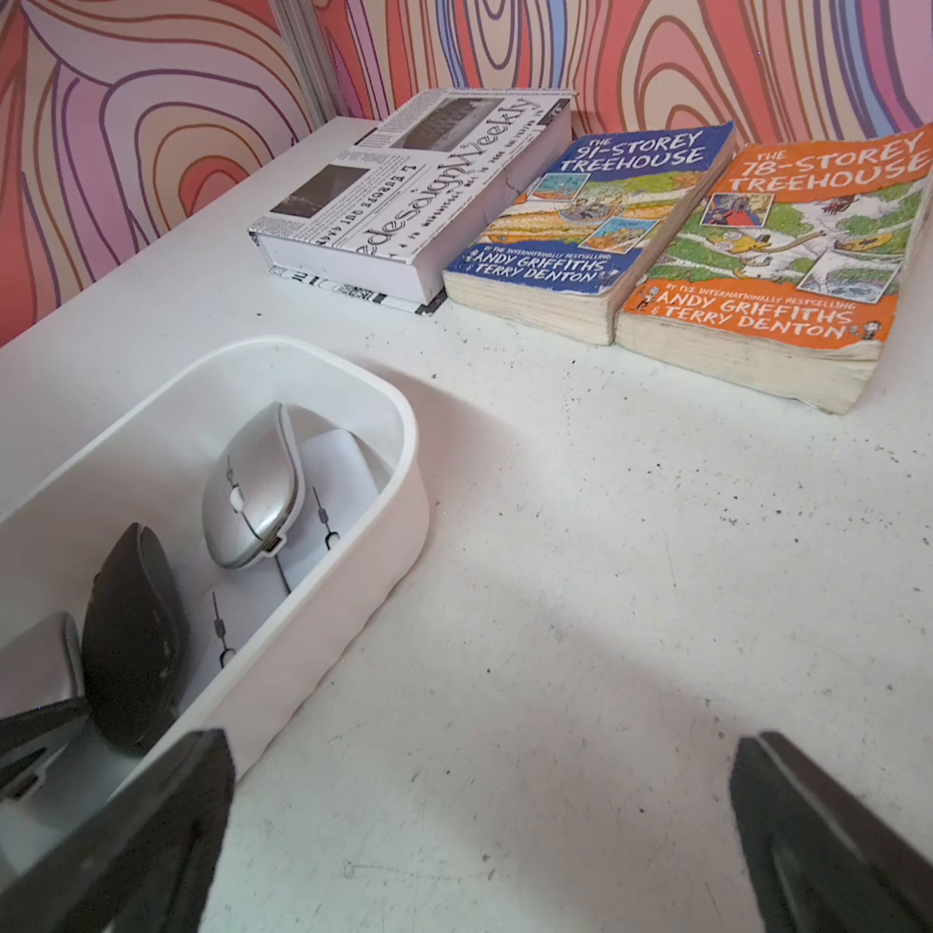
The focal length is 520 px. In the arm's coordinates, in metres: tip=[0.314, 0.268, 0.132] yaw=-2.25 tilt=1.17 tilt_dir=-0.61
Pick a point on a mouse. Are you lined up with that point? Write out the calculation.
Mouse: at (255, 487)
Going straight down, the gripper lands at: (548, 850)
Gap right in the picture ≈ -0.124 m
Gap up in the picture ≈ 0.125 m
Picture right, in the arm's axes = (cos(yaw), sin(yaw)) = (cos(-2.25), sin(-2.25)) = (-0.628, -0.778)
Picture up, in the arm's axes = (-sin(yaw), cos(yaw)) = (0.778, -0.628)
Move = gap right × picture right + gap up × picture up = -0.124 × (-0.628, -0.778) + 0.125 × (0.778, -0.628) = (0.175, 0.018) m
New position = tip + move = (0.314, 0.268) + (0.175, 0.018) = (0.489, 0.286) m
Distance to move = √(0.175² + 0.018²) = 0.176 m
Lined up (within 0.02 m)? 0.176 ≥ 0.02, so no
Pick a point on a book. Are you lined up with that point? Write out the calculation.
Book: at (763, 302)
Going straight down, the gripper lands at: (548, 850)
Gap right in the picture ≈ 0.133 m
Gap up in the picture ≈ 0.223 m
Picture right, in the arm's axes = (cos(yaw), sin(yaw)) = (cos(-2.25), sin(-2.25)) = (-0.628, -0.778)
Picture up, in the arm's axes = (-sin(yaw), cos(yaw)) = (0.778, -0.628)
Move = gap right × picture right + gap up × picture up = 0.133 × (-0.628, -0.778) + 0.223 × (0.778, -0.628) = (0.090, -0.244) m
New position = tip + move = (0.314, 0.268) + (0.090, -0.244) = (0.404, 0.024) m
Distance to move = √(0.090² + (-0.244)²) = 0.260 m
Lined up (within 0.02 m)? 0.260 ≥ 0.02, so no
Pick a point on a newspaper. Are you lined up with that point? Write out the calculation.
Newspaper: at (379, 202)
Going straight down, the gripper lands at: (548, 850)
Gap right in the picture ≈ -0.106 m
Gap up in the picture ≈ 0.394 m
Picture right, in the arm's axes = (cos(yaw), sin(yaw)) = (cos(-2.25), sin(-2.25)) = (-0.628, -0.778)
Picture up, in the arm's axes = (-sin(yaw), cos(yaw)) = (0.778, -0.628)
Move = gap right × picture right + gap up × picture up = -0.106 × (-0.628, -0.778) + 0.394 × (0.778, -0.628) = (0.373, -0.165) m
New position = tip + move = (0.314, 0.268) + (0.373, -0.165) = (0.687, 0.103) m
Distance to move = √(0.373² + (-0.165)²) = 0.408 m
Lined up (within 0.02 m)? 0.408 ≥ 0.02, so no
